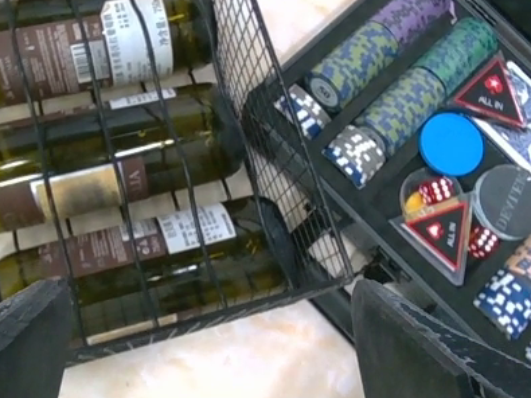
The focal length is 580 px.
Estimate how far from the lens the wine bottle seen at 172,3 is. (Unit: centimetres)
Roughly 41.9 centimetres from the viewpoint.

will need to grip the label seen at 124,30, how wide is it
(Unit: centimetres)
My estimate is 4.5 centimetres.

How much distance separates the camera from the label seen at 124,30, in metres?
Somewhere near 0.408 metres.

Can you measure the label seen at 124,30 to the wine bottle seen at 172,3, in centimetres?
Around 4.2 centimetres, point to point.

